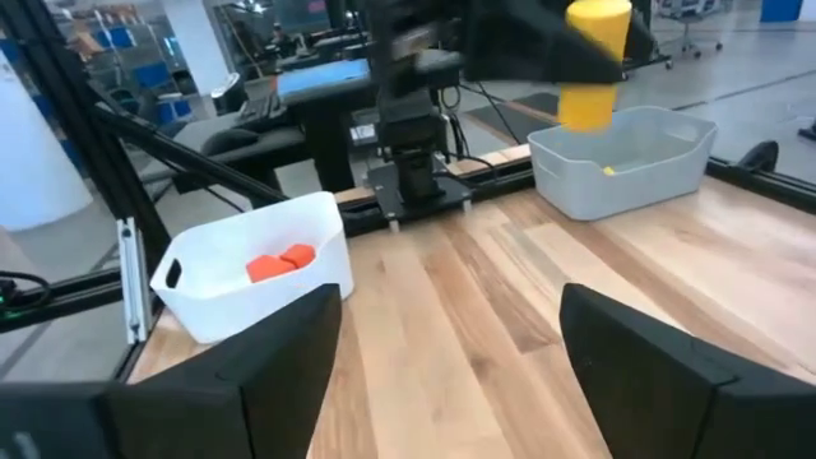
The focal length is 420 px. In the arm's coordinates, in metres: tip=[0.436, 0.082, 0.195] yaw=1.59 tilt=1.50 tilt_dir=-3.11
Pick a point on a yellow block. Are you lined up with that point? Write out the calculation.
Yellow block: pixel (602, 21)
Where the gripper would land if lowered vertically: below the image
Error right in the image ≈ 0.092 m
Error up in the image ≈ 0.127 m
Image right, in the arm's axes = (cos(yaw), sin(yaw)) = (cos(1.59), sin(1.59)) = (-0.019, 1.000)
Image up, in the arm's axes = (-sin(yaw), cos(yaw)) = (-1.000, -0.019)
Move = error right * image right + error up * image up = 0.092 * (-0.019, 1.000) + 0.127 * (-1.000, -0.019) = (-0.129, 0.090) m
Goal = tip + move = (0.436, 0.082) + (-0.129, 0.090) = (0.307, 0.172) m
Length of the move = sqrt((-0.129)^2 + 0.090^2) = 0.157 m
Lined up (within 0.02 m)? 0.157 >= 0.02, so no
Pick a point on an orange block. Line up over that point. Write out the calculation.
Orange block: pixel (268, 267)
Where the gripper would land if lowered vertically: below the image
Error right in the image ≈ -0.218 m
Error up in the image ≈ 0.332 m
Image right, in the arm's axes = (cos(yaw), sin(yaw)) = (cos(1.59), sin(1.59)) = (-0.019, 1.000)
Image up, in the arm's axes = (-sin(yaw), cos(yaw)) = (-1.000, -0.019)
Move = error right * image right + error up * image up = -0.218 * (-0.019, 1.000) + 0.332 * (-1.000, -0.019) = (-0.328, -0.224) m
Goal = tip + move = (0.436, 0.082) + (-0.328, -0.224) = (0.108, -0.142) m
Length of the move = sqrt((-0.328)^2 + (-0.224)^2) = 0.397 m
Lined up before moving (within 0.02 m)? 0.397 >= 0.02, so no
